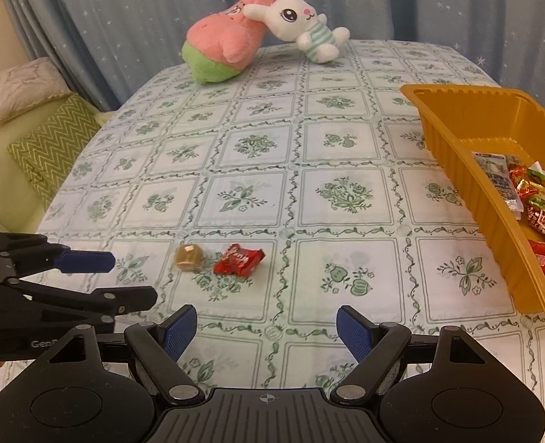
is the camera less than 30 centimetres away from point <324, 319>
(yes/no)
yes
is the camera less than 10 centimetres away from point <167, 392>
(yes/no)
yes
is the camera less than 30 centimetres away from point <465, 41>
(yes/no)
no
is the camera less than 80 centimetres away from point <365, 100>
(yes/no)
yes
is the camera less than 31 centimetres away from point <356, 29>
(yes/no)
no
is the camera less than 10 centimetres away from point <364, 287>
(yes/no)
no
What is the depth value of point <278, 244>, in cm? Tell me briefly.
The camera is separated from point <278, 244> by 23.9 centimetres.
